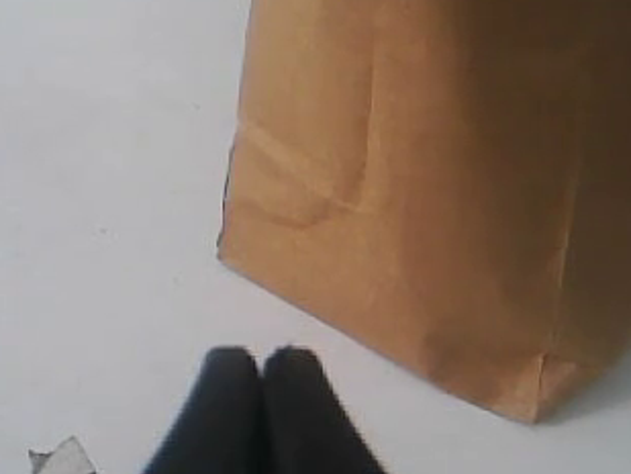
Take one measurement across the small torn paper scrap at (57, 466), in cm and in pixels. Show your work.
Physical size ≈ 1.9 cm
Edge pixels: (31, 471), (91, 462)
Apparent size = √((91 - 31)² + (471 - 462)²) = 61 px
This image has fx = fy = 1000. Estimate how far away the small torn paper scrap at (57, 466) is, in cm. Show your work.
Distance = focal length · physical size / apparent size = 1000 · 1.9 / 61 = 31.1 cm
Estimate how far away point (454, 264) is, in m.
0.312
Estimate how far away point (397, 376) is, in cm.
35.6
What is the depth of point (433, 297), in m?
0.323
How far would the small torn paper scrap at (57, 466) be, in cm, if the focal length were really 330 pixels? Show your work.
Distance = focal length · physical size / apparent size = 330 · 1.9 / 61 = 10.3 cm
